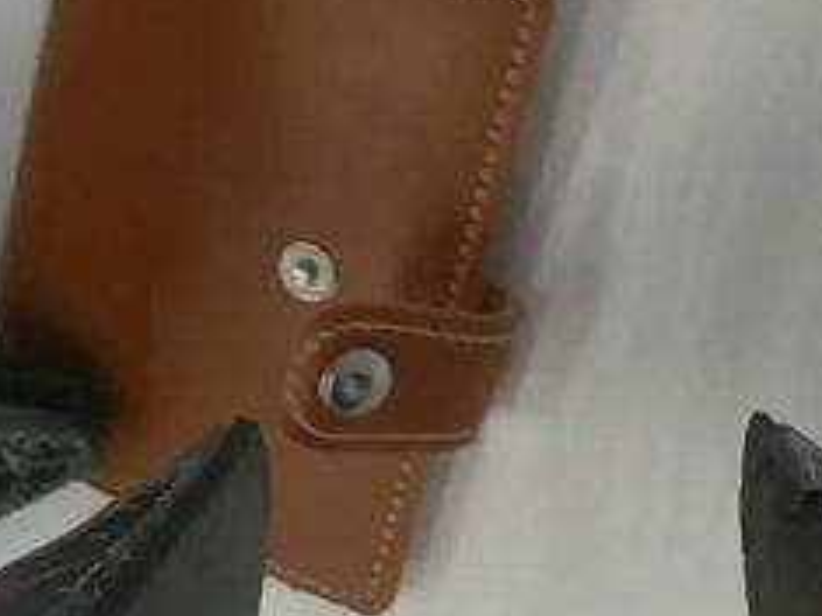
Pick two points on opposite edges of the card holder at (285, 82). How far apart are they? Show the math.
Real span: about 8.3 cm
Opposite edges: (27, 149), (518, 313)
Span in the image = sqrt((518 - 27)^2 + (313 - 149)^2) = 518 px
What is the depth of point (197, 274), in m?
0.21
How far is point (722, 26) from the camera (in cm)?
18.7
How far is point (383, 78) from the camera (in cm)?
19.2
